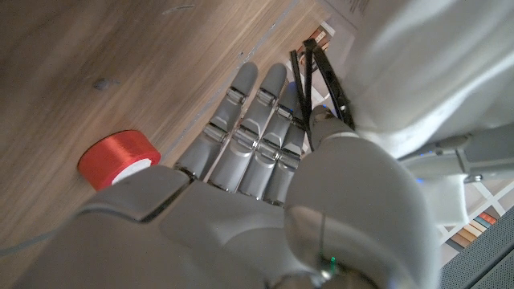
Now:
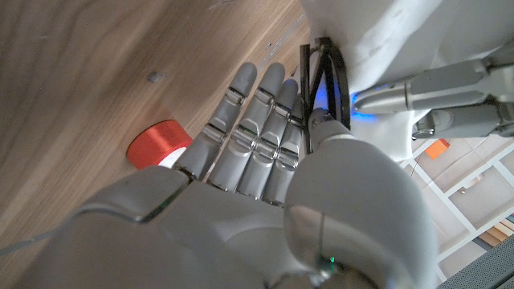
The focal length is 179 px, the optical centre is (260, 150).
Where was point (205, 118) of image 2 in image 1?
[176, 126]
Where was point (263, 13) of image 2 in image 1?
[229, 21]
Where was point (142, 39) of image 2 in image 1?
[80, 43]
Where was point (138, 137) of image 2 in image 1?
[91, 148]
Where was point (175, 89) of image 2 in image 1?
[132, 97]
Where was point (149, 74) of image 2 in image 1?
[95, 80]
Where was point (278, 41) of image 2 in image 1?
[250, 50]
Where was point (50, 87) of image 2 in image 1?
out of view
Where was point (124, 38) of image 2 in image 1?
[55, 41]
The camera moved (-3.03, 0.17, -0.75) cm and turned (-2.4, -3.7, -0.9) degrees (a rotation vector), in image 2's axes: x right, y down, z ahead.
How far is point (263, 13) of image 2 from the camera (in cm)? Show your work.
Match in image 1: (229, 21)
Lens distortion: small, but non-square pixels can throw off triangulation
Depth by eye ~ 25.9 cm
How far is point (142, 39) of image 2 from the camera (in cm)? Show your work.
Match in image 1: (80, 43)
Lens distortion: small, but non-square pixels can throw off triangulation
Depth by eye ~ 15.5 cm
